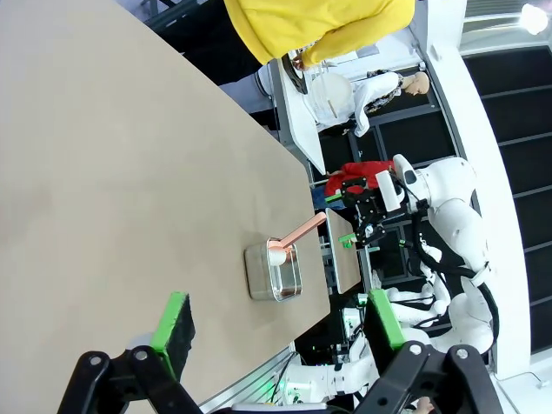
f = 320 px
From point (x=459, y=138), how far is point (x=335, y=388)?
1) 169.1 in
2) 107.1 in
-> 1
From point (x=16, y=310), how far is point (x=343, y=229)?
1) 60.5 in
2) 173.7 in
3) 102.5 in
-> 3
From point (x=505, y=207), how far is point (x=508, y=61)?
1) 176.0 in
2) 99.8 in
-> 2
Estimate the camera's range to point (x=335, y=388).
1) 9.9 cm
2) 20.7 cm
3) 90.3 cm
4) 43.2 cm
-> 3
